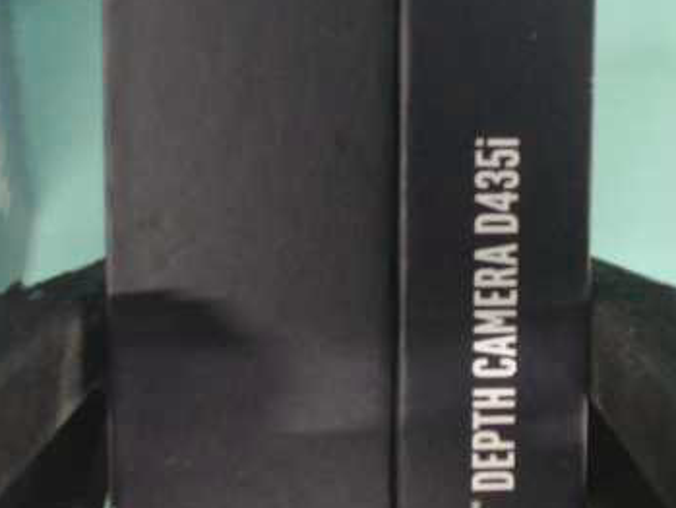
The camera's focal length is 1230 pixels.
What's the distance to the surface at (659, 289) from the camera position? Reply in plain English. The depth at the surface at (659, 289) is 140 millimetres.
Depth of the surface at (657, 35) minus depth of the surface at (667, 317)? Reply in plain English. Seen from the camera, the surface at (657, 35) lies further off than the surface at (667, 317) by about 163 millimetres.
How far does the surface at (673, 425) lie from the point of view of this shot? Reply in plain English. The depth at the surface at (673, 425) is 118 millimetres.
